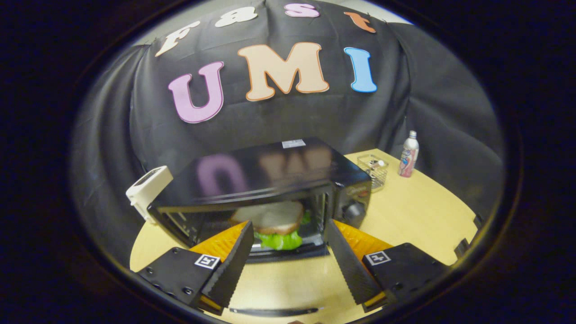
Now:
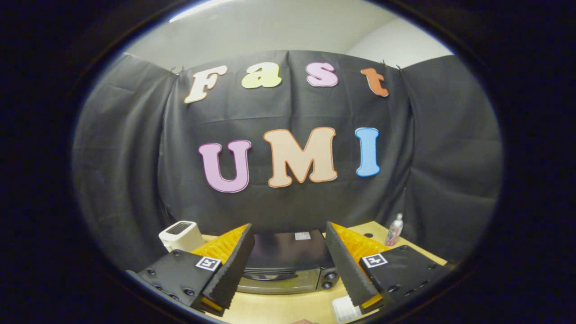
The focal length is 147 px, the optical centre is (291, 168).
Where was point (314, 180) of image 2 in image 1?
[302, 91]
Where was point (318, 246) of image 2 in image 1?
[322, 154]
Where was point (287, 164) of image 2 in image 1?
[267, 75]
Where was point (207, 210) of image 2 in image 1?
[182, 151]
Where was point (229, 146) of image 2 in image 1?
[200, 71]
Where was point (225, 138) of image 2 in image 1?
[195, 67]
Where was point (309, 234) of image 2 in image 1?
[303, 141]
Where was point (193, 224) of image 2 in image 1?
[163, 167]
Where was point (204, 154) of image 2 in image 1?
[174, 89]
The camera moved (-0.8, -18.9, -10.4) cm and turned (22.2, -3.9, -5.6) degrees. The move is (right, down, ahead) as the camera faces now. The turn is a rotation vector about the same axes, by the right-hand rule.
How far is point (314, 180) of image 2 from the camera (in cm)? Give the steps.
Same point in image 1: (302, 91)
Lens distortion: too large to triangulate
Depth ~ 72.2 cm
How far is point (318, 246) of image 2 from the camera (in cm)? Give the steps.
Same point in image 1: (322, 154)
Lens distortion: too large to triangulate
Depth ~ 37.0 cm
